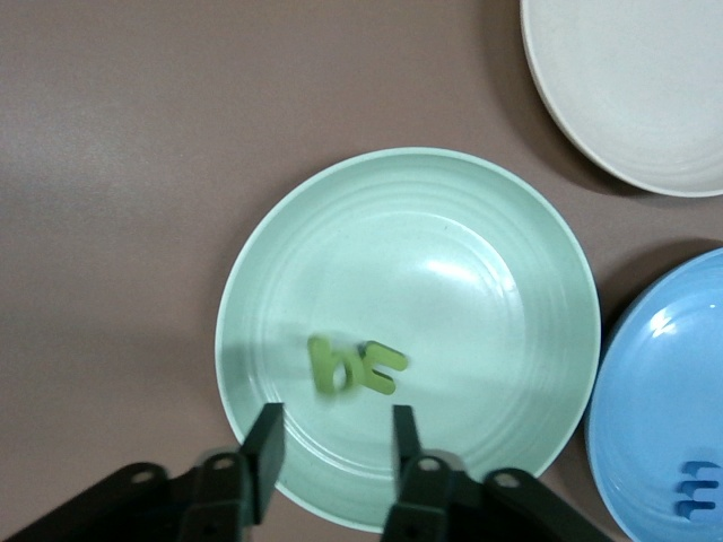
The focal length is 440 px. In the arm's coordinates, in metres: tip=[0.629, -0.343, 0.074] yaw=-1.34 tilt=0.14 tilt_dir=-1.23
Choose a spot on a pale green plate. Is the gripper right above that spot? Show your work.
Pale green plate: pixel (425, 253)
Going straight down, the gripper lands at: (327, 385)
Error right in the image ≈ 0.055 m
Error up in the image ≈ 0.068 m
Image right, in the arm's axes = (cos(yaw), sin(yaw)) = (cos(-1.34), sin(-1.34)) = (0.229, -0.973)
Image up, in the arm's axes = (-sin(yaw), cos(yaw)) = (0.973, 0.229)
Move = error right · image right + error up · image up = 0.055 · (0.229, -0.973) + 0.068 · (0.973, 0.229) = (0.079, -0.038) m
Goal = tip + move = (0.629, -0.343) + (0.079, -0.038) = (0.708, -0.381) m
Length of the move = √(0.079² + (-0.038)²) = 0.088 m
Lined up (within 0.02 m)? 0.088 ≥ 0.02, so no
